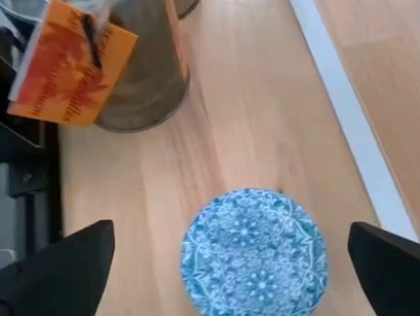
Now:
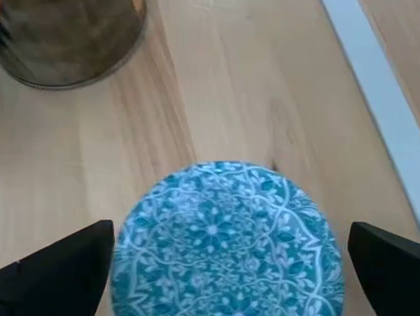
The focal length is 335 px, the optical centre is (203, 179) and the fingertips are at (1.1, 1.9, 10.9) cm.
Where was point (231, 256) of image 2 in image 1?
[256, 248]
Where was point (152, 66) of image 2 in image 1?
[193, 116]
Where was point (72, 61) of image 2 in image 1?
[139, 114]
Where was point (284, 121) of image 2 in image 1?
[288, 158]
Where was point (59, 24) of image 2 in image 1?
[136, 93]
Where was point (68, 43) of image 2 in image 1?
[139, 104]
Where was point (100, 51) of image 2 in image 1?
[158, 108]
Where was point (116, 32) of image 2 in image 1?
[170, 94]
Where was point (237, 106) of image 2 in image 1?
[254, 147]
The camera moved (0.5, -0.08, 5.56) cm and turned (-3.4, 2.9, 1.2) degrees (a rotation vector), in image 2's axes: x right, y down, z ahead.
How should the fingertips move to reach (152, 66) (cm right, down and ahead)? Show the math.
In image 1: (193, 116)
Lens distortion: small
Corrected for the turn = (193, 116) rotated by (3.4, -2.9, -1.2) degrees = (174, 95)
Shift in y = 95 − 66 = 29 px
Pixels from centre = 95 − 179 = -84 px
Depth = (focal length × move down − pixels from centre × move ahead) ÷ shift = (335 × (-0.08) − (-84) × 5.56) ÷ 29 = (-26.8 − (-467.04)) ÷ 29 = 440.24 ÷ 29 = 15.2 cm
Right of the camera = (x − centre x) × depth ÷ focal length = (152 − 203) × 15.2 ÷ 335 = -2.3 cm
Down from the camera = (y − centre y) × depth ÷ focal length = (66 − 179) × 15.2 ÷ 335 = -5.1 cm
From the fingertips = (right, down, depth) − fingertips = (-2.3, -5.1, 15.2) − (1.1, 1.9, 10.9) = (-3.4, -7.0, 4.3) cm
If I closed now, would that point be between the fingertips? no
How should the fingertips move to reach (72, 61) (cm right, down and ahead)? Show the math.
In image 1: (139, 114)
Lens distortion: small
Corrected for the turn = (139, 114) rotated by (3.4, -2.9, -1.2) degrees = (119, 94)
Shift in x = 119 − 72 = 47 px
Pixels from centre = 119 − 203 = -84 px
Depth = (focal length × move right − pixels from centre × move ahead) ÷ shift = (335 × 0.5 − (-84) × 5.56) ÷ 47 = (167.5 − (-467.04)) ÷ 47 = 634.54 ÷ 47 = 13.5 cm
Right of the camera = (x − centre x) × depth ÷ focal length = (72 − 203) × 13.5 ÷ 335 = -5.3 cm
Down from the camera = (y − centre y) × depth ÷ focal length = (61 − 179) × 13.5 ÷ 335 = -4.8 cm
From the fingertips = (right, down, depth) − fingertips = (-5.3, -4.8, 13.5) − (1.1, 1.9, 10.9) = (-6.4, -6.7, 2.6) cm
If I closed now, would that point be between the fingertips? no
